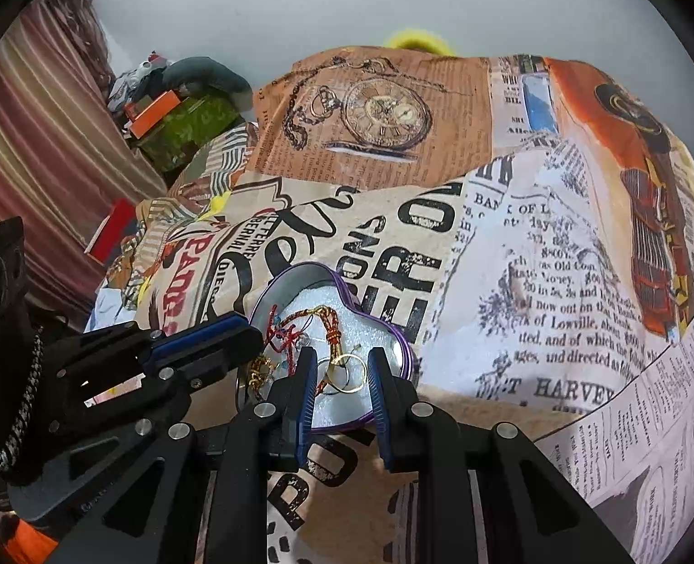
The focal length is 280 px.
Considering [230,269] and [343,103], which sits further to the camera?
[343,103]

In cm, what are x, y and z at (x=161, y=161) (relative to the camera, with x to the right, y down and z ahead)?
(-105.2, -70.0, 124.1)

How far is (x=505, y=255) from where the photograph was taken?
16.2cm

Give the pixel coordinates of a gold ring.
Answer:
(349, 374)

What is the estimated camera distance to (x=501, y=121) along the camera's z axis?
0.326m

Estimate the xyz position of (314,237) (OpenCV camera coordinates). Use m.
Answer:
(-0.028, -0.039, 0.241)

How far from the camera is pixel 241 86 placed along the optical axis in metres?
1.164

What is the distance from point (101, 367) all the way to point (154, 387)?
0.043m

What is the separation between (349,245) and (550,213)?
0.153 metres

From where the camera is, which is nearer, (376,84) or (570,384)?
(570,384)

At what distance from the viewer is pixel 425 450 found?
0.064 m

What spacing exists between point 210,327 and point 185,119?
1.446 metres

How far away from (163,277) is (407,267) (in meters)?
0.243

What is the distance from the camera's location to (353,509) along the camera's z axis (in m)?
0.105

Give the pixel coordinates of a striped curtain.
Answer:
(42, 123)

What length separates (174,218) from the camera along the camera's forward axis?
2.361 ft

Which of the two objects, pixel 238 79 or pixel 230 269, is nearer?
pixel 230 269

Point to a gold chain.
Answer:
(256, 374)

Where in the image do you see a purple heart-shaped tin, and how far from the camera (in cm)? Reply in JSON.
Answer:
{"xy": [284, 283], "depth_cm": 17.3}

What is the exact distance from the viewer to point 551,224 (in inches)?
6.19

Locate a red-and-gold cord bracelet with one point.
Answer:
(331, 326)

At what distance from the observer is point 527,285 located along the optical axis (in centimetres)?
14.4
